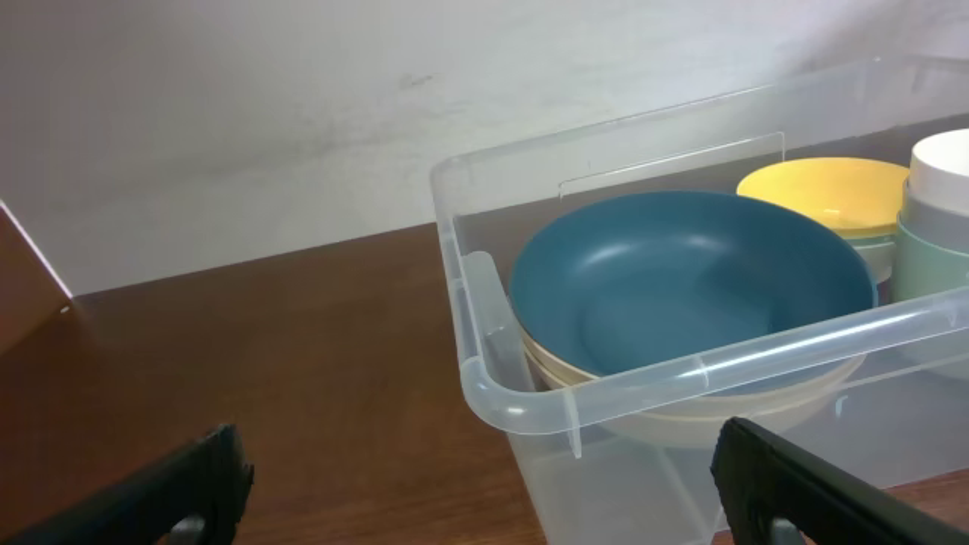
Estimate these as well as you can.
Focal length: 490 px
end effector approach distance the container at (621, 489) (mm): 113
the blue bowl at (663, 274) depth along approach from the gripper tips (mm): 264
Cam-frame gripper up/down to face the white cup: up
the blue bowl left/right of gripper: right
